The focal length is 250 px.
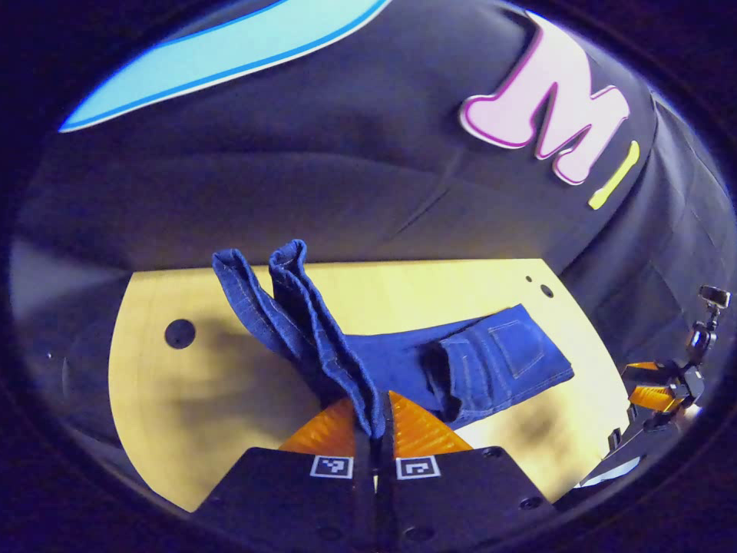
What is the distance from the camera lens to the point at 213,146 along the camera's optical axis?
138mm

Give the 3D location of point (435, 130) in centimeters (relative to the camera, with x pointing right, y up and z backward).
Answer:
(5.8, 14.6, -17.6)

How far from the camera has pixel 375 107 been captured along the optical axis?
144mm

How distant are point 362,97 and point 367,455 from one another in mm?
230

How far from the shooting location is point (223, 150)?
14.4 centimetres

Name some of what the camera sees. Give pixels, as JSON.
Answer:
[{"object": "blue jeans", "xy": [484, 364]}, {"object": "wooden table", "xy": [208, 384]}]

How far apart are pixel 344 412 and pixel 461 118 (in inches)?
10.06

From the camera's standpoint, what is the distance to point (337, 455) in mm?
66

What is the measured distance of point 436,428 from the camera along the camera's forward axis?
0.09m

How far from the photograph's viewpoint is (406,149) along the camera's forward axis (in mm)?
193

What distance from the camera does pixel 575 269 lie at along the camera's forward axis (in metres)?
0.76

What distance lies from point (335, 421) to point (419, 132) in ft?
0.78

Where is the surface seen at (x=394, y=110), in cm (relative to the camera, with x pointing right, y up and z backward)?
(1.9, 14.7, -14.9)

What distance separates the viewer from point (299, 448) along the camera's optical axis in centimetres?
7.0
